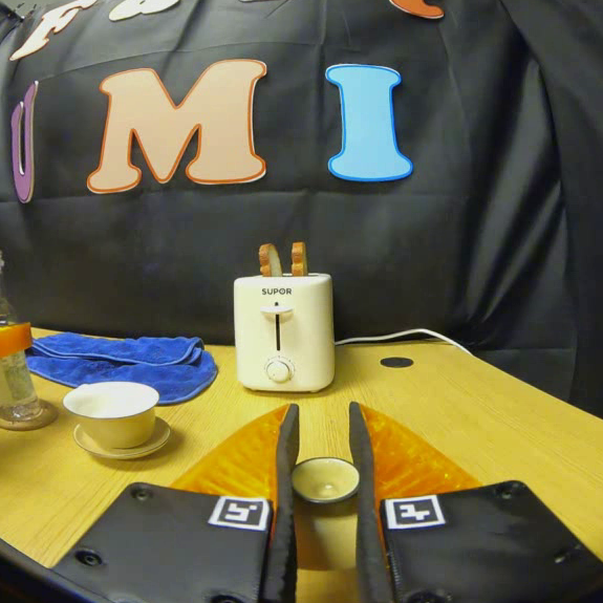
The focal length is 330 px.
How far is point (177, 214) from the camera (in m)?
0.625
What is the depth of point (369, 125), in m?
0.651
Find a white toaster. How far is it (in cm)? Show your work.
Position in the image: (282, 303)
Edge pixels: (235, 334), (334, 332)
Apparent size = sqrt((334 - 235)^2 + (334 - 332)^2) = 99 px
Physical size ≈ 13.3 cm
Depth = focal length * physical size / apparent size = 330 * 13.3 / 99 = 44.3 cm
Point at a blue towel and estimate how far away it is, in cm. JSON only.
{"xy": [166, 363], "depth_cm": 47.2}
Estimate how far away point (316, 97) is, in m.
0.644
